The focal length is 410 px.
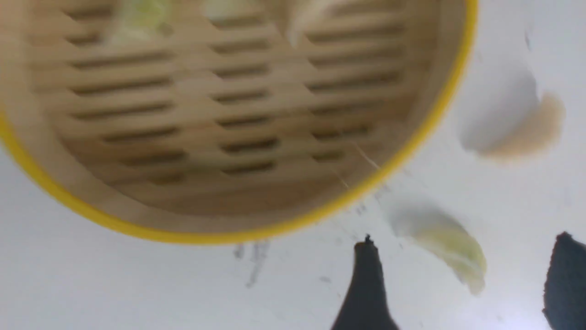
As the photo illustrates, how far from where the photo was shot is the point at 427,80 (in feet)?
0.671

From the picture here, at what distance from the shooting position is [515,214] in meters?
0.263

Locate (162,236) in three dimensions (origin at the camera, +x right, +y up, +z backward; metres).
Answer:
(-0.071, -0.032, -0.211)

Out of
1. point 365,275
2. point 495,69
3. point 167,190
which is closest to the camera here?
point 365,275

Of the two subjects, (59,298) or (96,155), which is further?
(59,298)

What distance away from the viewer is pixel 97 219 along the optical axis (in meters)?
0.202

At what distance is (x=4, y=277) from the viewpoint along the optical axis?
25.3 cm

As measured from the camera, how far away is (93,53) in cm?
20.1

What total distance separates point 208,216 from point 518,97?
0.196 metres

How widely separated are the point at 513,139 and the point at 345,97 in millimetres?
116

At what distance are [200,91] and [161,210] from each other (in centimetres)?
6.8

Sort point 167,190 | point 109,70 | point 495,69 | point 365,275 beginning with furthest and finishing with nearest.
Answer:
1. point 495,69
2. point 167,190
3. point 109,70
4. point 365,275

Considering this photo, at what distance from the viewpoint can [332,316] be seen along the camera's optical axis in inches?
10.58

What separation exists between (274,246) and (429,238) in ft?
0.319

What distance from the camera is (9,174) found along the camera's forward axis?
9.54 inches

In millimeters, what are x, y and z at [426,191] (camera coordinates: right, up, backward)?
(77, -11, -258)

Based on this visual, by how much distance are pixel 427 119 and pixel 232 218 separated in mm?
112

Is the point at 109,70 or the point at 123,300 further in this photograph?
the point at 123,300

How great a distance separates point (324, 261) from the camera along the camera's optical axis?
0.262 metres

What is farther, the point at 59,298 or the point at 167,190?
the point at 59,298

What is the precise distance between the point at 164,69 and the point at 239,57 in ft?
0.121

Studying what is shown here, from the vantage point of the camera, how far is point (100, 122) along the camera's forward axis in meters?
0.210

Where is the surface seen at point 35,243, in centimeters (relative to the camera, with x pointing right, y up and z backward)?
(-16.0, -4.2, -25.0)
